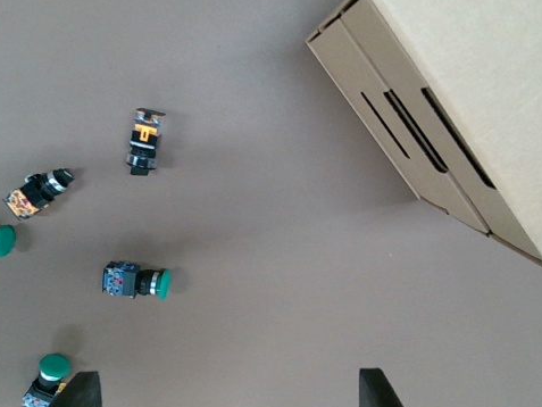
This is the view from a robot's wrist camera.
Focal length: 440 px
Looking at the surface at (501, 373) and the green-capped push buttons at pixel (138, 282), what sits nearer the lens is the green-capped push buttons at pixel (138, 282).
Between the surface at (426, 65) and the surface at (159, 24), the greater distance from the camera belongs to the surface at (159, 24).
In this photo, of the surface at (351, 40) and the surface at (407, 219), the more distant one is the surface at (407, 219).
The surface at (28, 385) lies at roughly 0.59 m from the camera.
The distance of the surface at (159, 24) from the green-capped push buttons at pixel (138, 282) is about 0.31 m.
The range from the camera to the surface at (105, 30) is 0.50 m.
